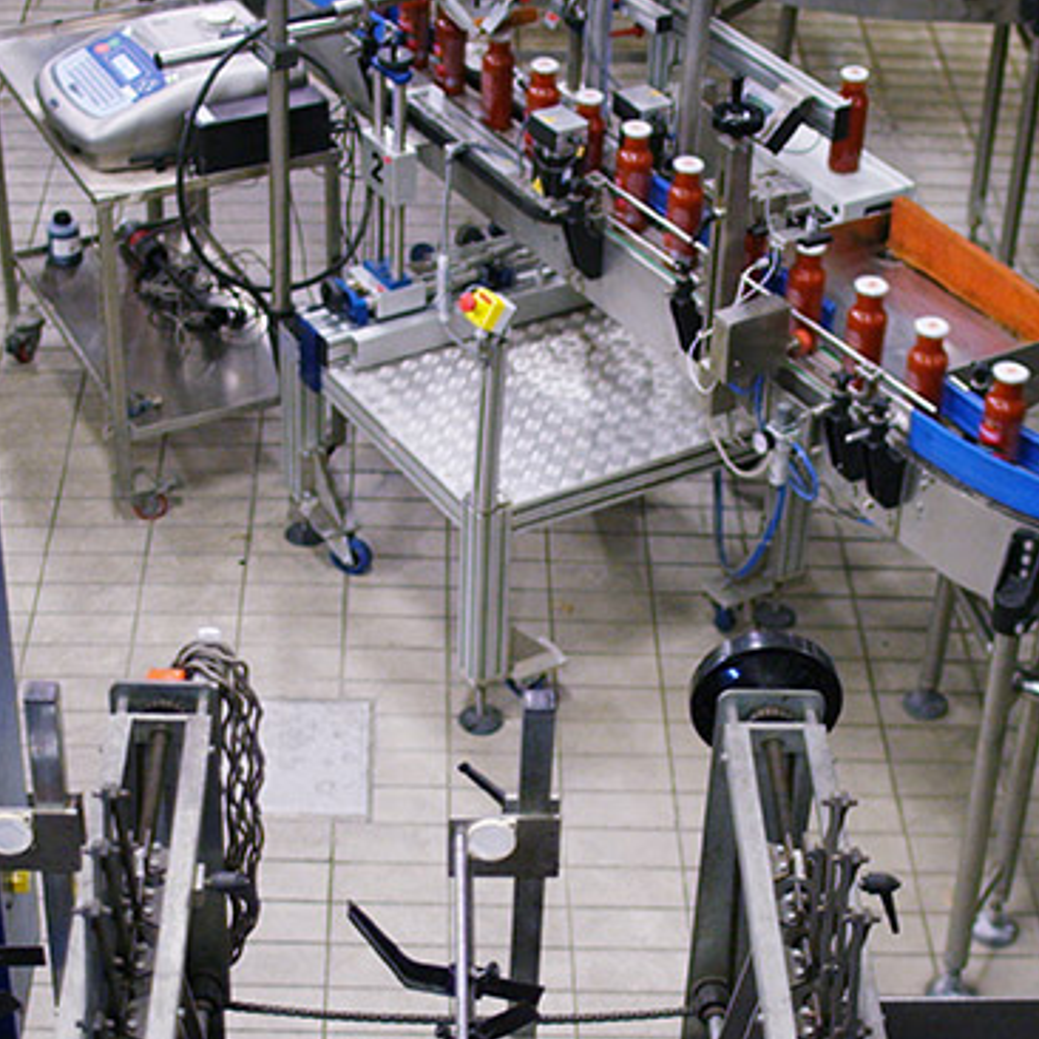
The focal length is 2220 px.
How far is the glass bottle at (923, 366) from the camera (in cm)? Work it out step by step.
Endpoints: (938, 316), (919, 399)
Physical size ~ 16.8 cm
Apparent size = sqrt((938 - 919)**2 + (399 - 316)**2) = 85 px
Depth = focal length * physical size / apparent size = 2220 * 16.8 / 85 = 438.8 cm
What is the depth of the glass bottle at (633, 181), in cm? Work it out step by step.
Endpoints: (636, 119), (631, 227)
Physical size ~ 24.4 cm
Apparent size = sqrt((636 - 631)**2 + (227 - 119)**2) = 108 px
Depth = focal length * physical size / apparent size = 2220 * 24.4 / 108 = 501.6 cm
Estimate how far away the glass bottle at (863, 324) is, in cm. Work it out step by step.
Endpoints: (875, 274), (862, 358)
Physical size ~ 17.2 cm
Apparent size = sqrt((875 - 862)**2 + (358 - 274)**2) = 85 px
Depth = focal length * physical size / apparent size = 2220 * 17.2 / 85 = 449.2 cm
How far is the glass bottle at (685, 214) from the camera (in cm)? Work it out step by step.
Endpoints: (691, 154), (679, 260)
Physical size ~ 23.4 cm
Apparent size = sqrt((691 - 679)**2 + (260 - 154)**2) = 107 px
Depth = focal length * physical size / apparent size = 2220 * 23.4 / 107 = 485.5 cm
